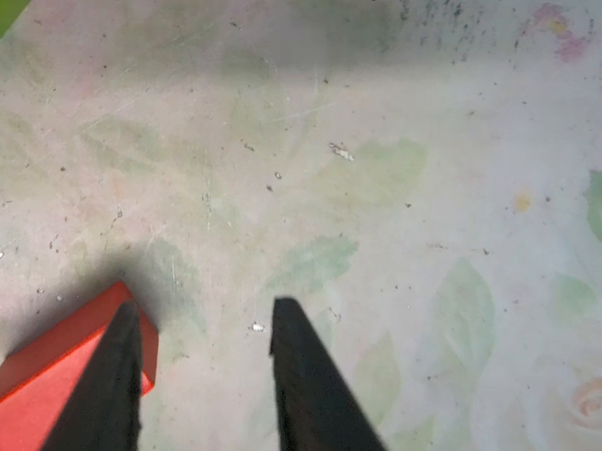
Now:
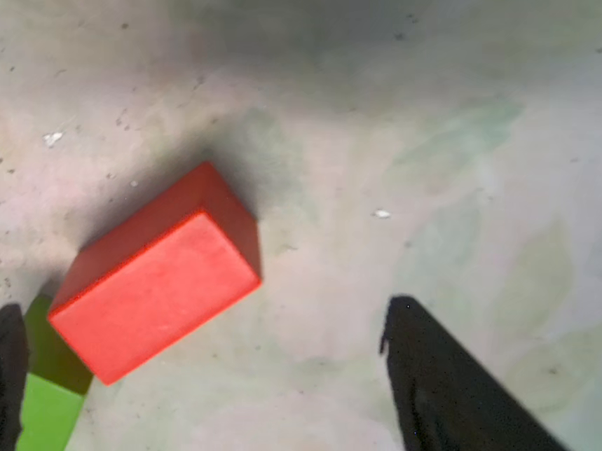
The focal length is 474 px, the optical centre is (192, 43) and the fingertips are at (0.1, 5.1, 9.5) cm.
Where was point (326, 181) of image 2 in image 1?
[214, 298]
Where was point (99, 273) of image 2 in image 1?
[23, 377]
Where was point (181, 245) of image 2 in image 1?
[93, 353]
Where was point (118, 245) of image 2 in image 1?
[41, 352]
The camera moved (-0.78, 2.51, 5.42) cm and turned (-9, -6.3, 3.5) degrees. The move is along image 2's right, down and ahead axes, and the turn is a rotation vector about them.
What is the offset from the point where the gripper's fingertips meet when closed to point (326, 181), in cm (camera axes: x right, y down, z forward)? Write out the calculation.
Same point in image 1: (214, 298)
Lens distortion: small
Without the rotation = (214, 298) rotated by (9, 6.3, -3.5) degrees = (276, 208)
Disparity in x = 276 - 326 = -50 px
Pixels from centre = 276 - 192 = 84 px
Depth = (focal length · move right - pixels from centre · move ahead) / disparity = (474 · (-0.78) - 84 · 5.42) / (-50) = (-369.72 - 455.28) / (-50) = -825 / (-50) = 16.5 cm
Right of the camera ≈ 4.7 cm
Down from the camera ≈ 4.5 cm
From the fingertips = (right, down, depth) - fingertips = (4.7, 4.5, 16.5) - (0.1, 5.1, 9.5) = (4.6, -0.6, 7.0) cm
Would the fingertips close on that exact spot? no
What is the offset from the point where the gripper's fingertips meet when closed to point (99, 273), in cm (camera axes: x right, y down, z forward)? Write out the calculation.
Same point in image 1: (23, 377)
Lens distortion: small
Without the rotation = (23, 377) rotated by (9, 6.3, -3.5) degrees = (108, 275)
Disparity in x = 108 - 99 = 9 px, too small to triangulate
Depth ≈ 14.3 cm
Right of the camera ≈ -2.8 cm
Down from the camera ≈ 6.5 cm
From the fingertips = (right, down, depth) - fingertips = (-2.8, 6.5, 14.3) - (0.1, 5.1, 9.5) = (-2.9, 1.4, 4.8) cm
Would the fingertips close on that exact spot? no
